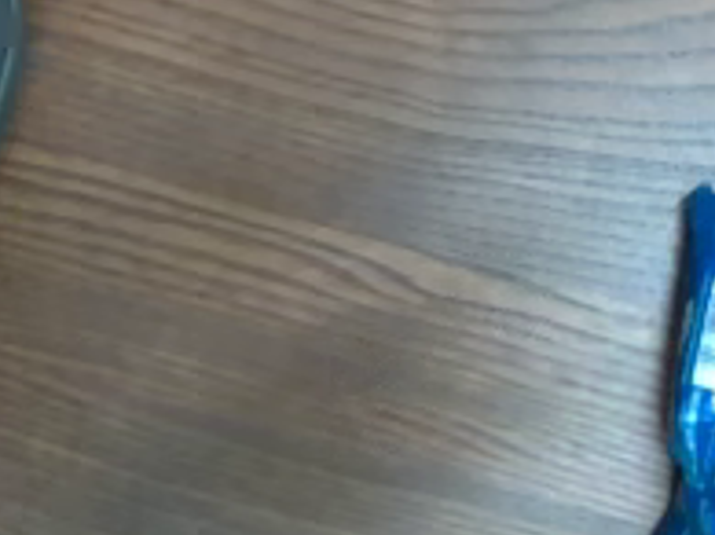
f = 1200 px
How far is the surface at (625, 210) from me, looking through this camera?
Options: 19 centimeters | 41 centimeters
41 centimeters
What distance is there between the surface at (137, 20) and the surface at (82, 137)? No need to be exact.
4 centimeters
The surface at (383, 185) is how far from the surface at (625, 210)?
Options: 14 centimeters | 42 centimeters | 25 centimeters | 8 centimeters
8 centimeters
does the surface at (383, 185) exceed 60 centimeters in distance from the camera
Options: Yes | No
No
